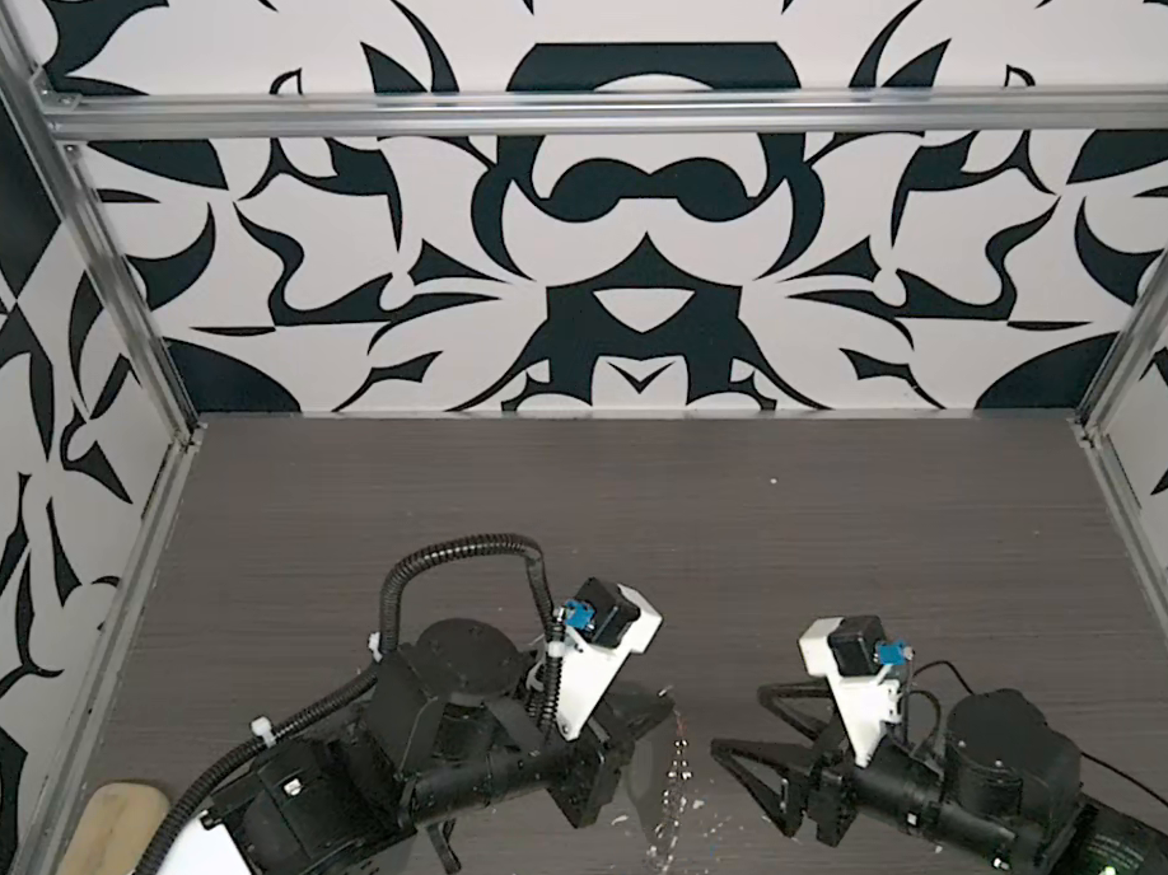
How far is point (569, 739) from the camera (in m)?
0.577
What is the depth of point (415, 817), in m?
0.525
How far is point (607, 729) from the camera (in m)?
0.576
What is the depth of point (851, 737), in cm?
62.1
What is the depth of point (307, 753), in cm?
51.0
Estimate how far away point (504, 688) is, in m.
0.491
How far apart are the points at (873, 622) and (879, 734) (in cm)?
8.2
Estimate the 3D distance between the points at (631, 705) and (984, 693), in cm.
21.2
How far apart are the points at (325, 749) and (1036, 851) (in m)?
0.406
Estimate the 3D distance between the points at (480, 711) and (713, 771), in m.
0.253
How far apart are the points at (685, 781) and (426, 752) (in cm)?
24.8
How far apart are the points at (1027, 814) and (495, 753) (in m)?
0.307
